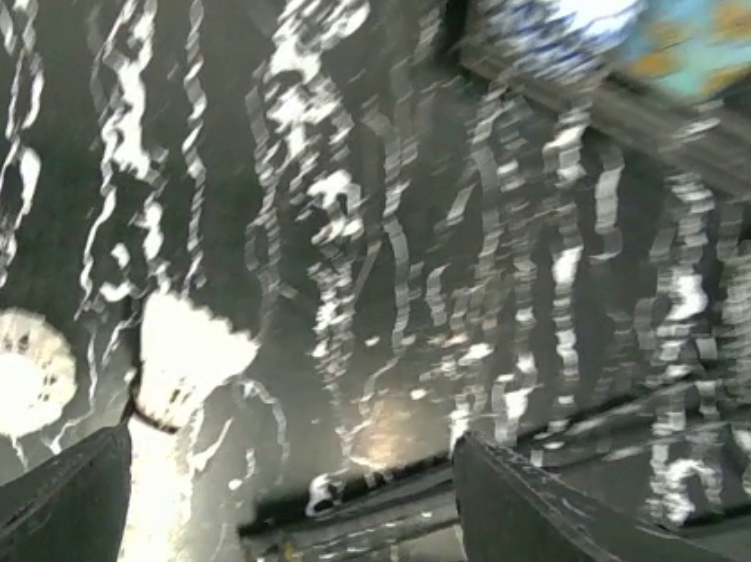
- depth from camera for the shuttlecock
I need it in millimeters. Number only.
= 371
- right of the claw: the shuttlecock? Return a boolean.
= false
